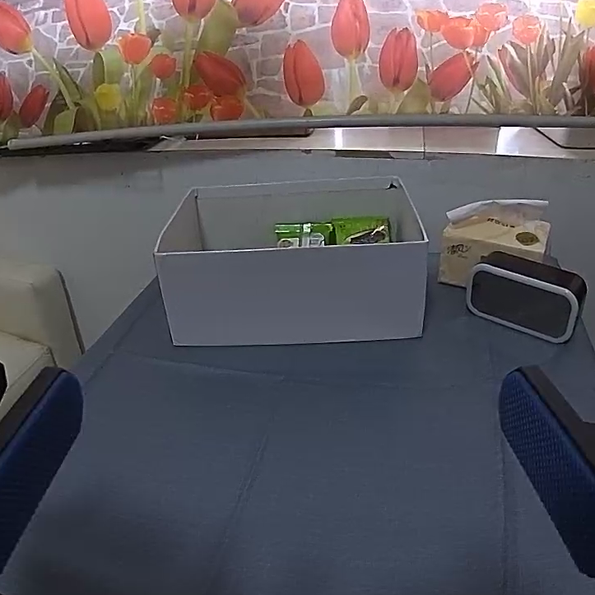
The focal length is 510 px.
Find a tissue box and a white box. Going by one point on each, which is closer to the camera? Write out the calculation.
Tissue box: at (470, 239), depth ≈ 58.9 cm
White box: at (233, 287), depth ≈ 52.1 cm
Depths: 52.1 < 58.9
Closer to the camera: white box
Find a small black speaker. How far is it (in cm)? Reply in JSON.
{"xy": [511, 290], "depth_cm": 52.1}
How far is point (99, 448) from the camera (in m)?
0.413
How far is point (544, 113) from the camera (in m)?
0.700
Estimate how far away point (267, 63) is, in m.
0.733
